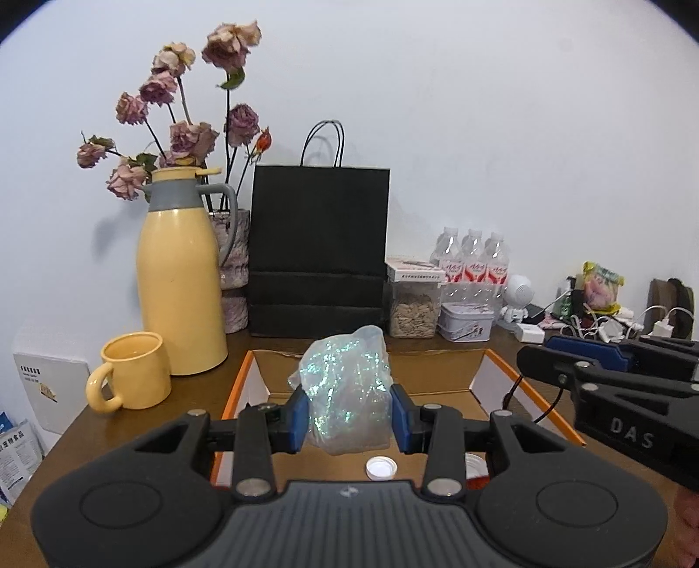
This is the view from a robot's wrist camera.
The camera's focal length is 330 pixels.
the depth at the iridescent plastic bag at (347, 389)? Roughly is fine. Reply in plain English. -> About 14 cm.
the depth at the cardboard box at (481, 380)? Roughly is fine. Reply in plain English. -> About 43 cm.
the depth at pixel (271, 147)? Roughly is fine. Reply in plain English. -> About 60 cm.
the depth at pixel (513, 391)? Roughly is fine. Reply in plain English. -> About 36 cm.
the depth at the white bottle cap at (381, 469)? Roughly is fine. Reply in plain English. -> About 29 cm.
